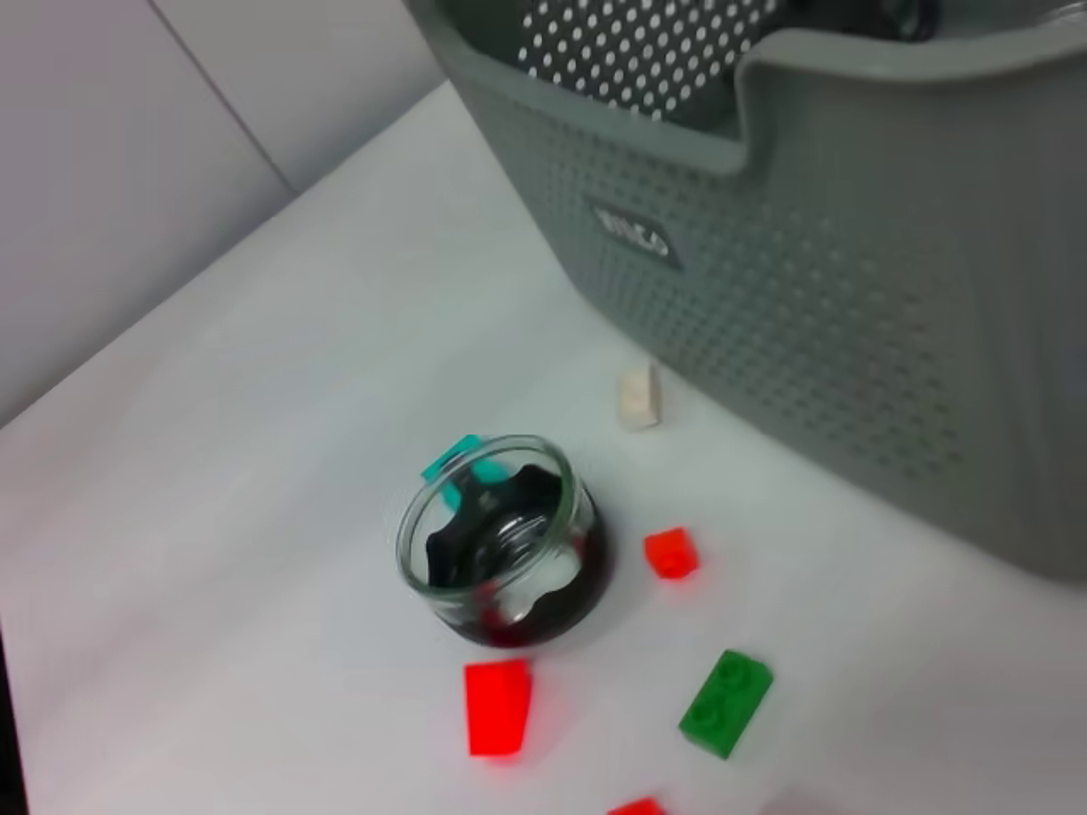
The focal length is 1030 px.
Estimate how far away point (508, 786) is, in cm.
36.2
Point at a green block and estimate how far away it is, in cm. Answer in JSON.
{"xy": [726, 703], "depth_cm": 33.6}
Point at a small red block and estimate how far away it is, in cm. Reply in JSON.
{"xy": [670, 550], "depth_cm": 37.9}
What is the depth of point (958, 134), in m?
0.20
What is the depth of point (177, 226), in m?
0.76
